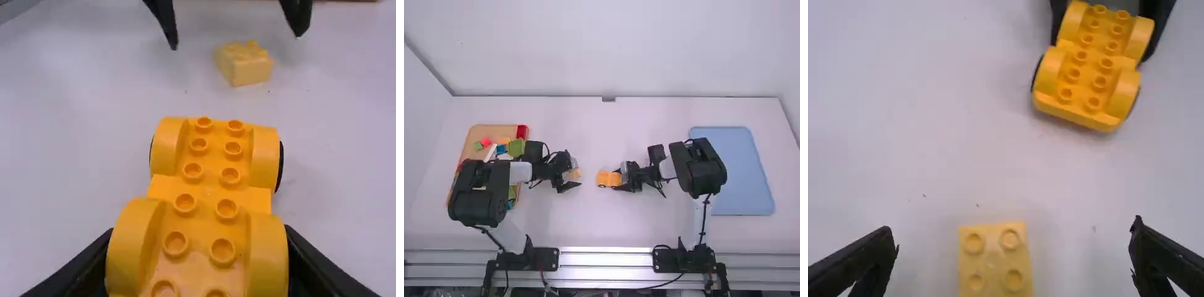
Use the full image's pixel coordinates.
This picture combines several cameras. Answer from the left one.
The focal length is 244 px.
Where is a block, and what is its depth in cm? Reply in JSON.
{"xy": [244, 66], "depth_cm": 18.3}
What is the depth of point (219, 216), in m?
0.090
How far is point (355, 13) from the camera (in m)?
0.328
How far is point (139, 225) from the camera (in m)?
0.078
